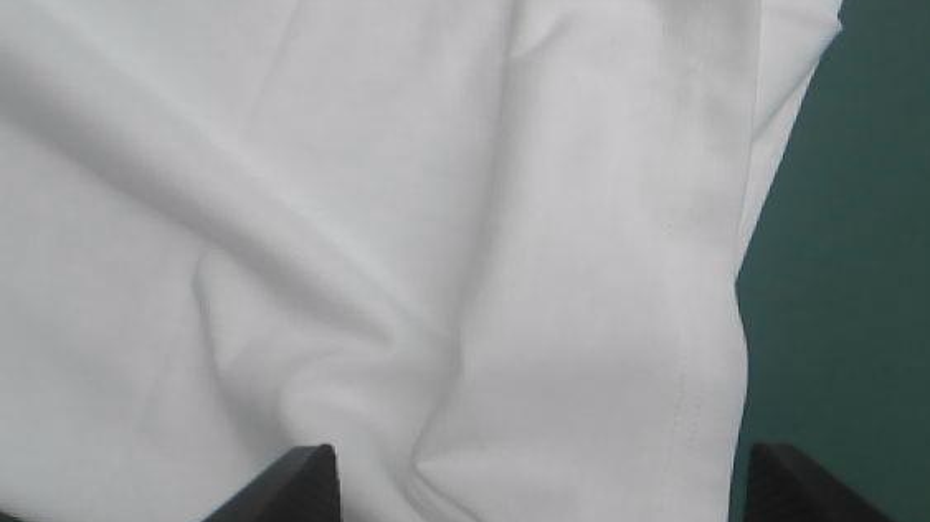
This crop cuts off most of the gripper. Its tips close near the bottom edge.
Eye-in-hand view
**If the gripper were to line up with the cloth at pixel <405, 199>, would it shift left or right? Answer in JSON.**
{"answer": "left"}

**Going 30 centimeters along the direction the fingers point: short of the cloth at pixel <405, 199> still? Answer in JSON.**
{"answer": false}

